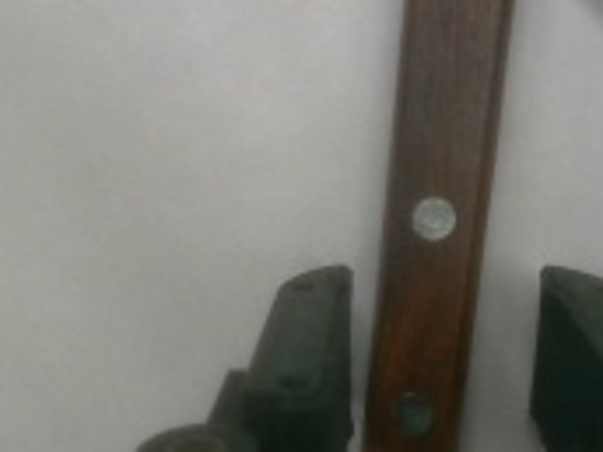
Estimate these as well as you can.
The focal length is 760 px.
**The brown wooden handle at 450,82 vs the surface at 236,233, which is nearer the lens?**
The brown wooden handle at 450,82.

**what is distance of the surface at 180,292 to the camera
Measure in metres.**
0.120 metres.

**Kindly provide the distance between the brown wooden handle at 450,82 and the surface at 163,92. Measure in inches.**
1.9 inches.

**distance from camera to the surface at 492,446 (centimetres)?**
10.9 centimetres.

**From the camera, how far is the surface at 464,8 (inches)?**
3.8 inches.

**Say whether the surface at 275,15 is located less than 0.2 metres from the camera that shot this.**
Yes.

